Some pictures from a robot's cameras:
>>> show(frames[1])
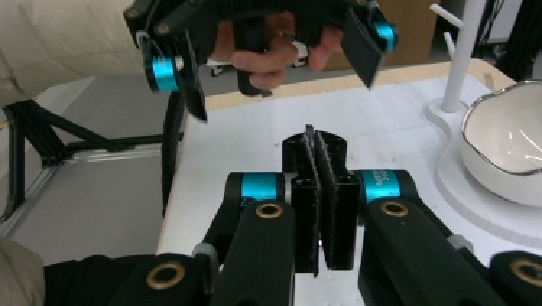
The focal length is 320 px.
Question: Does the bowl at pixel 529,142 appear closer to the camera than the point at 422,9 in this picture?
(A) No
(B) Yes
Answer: B

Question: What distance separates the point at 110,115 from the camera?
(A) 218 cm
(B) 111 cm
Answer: A

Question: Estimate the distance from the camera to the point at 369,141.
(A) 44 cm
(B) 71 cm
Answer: A

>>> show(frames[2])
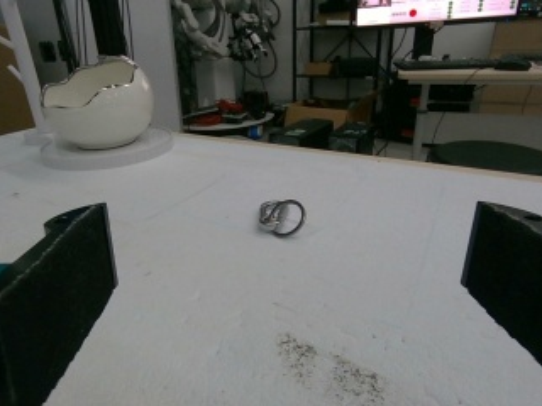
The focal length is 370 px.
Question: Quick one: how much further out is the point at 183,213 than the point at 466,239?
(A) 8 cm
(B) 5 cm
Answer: B

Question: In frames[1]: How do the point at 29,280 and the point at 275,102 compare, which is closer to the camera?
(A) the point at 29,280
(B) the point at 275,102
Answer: A

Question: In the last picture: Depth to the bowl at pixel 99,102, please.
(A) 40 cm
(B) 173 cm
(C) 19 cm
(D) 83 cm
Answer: A

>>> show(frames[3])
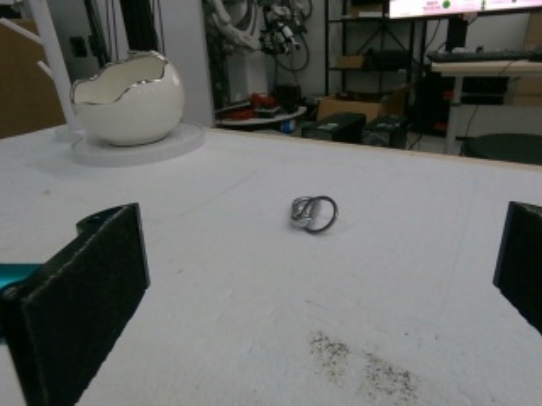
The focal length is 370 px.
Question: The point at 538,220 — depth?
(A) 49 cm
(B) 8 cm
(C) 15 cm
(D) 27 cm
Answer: B

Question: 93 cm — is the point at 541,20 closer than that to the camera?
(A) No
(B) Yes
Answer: A

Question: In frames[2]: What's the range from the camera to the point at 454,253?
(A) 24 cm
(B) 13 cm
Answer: A

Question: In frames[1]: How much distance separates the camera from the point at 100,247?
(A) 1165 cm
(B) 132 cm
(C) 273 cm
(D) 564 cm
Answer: B

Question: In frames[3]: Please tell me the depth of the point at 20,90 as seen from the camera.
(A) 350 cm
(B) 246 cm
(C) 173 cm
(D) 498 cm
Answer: C

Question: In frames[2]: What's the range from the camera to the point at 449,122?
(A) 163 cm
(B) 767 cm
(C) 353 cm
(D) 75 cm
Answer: A

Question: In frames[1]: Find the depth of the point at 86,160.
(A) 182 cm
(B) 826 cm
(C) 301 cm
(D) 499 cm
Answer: A

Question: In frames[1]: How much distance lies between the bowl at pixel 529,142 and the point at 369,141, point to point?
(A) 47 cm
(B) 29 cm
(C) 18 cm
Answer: C

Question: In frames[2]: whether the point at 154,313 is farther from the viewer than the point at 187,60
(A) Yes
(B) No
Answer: B

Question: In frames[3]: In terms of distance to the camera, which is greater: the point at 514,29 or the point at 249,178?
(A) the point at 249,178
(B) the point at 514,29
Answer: B

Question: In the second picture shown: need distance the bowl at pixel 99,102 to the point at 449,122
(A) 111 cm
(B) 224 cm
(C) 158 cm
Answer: C

